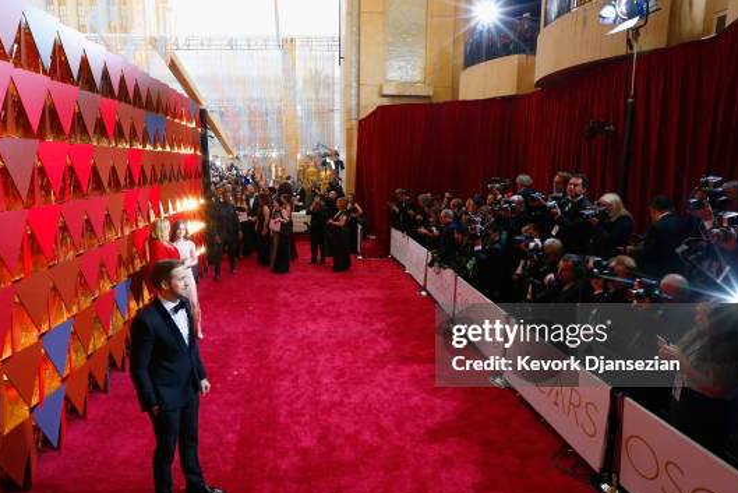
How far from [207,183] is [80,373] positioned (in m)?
5.66

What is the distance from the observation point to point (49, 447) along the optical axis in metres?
3.65

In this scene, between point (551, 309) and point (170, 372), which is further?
point (551, 309)

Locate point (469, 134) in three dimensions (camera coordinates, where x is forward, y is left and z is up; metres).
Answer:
(10.44, -2.12, 2.36)

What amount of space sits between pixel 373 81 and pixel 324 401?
11.0m

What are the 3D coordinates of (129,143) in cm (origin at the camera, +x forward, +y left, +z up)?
(522, 257, 111)

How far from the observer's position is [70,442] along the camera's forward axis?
12.3 ft

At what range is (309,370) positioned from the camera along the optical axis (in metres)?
5.09

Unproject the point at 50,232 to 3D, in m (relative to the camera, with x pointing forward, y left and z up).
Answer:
(3.49, 2.29, 0.10)

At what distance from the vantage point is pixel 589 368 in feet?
11.8

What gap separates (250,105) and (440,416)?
13230mm

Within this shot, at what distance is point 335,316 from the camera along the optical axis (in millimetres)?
6844

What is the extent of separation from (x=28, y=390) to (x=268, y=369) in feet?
7.59

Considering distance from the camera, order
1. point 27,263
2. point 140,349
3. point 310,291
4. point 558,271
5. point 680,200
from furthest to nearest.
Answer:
1. point 310,291
2. point 680,200
3. point 558,271
4. point 27,263
5. point 140,349

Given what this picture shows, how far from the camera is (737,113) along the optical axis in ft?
16.0

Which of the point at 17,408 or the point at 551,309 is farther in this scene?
the point at 551,309

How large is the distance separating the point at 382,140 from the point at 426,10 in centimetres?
485

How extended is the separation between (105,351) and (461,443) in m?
3.26

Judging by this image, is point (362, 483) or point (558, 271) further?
point (558, 271)

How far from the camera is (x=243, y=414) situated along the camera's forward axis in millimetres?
4233

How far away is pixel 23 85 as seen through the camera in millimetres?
3141

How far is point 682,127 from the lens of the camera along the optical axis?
562 centimetres

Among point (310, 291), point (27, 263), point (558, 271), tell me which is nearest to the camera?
point (27, 263)
